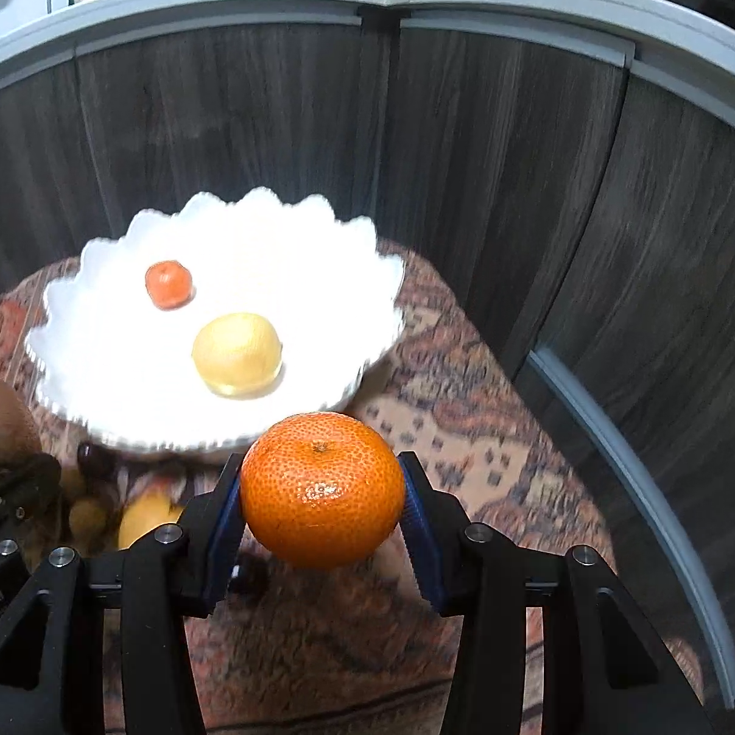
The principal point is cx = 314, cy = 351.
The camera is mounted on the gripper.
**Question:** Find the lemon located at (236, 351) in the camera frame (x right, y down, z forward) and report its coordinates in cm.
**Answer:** (-5.2, -0.7, 22.4)

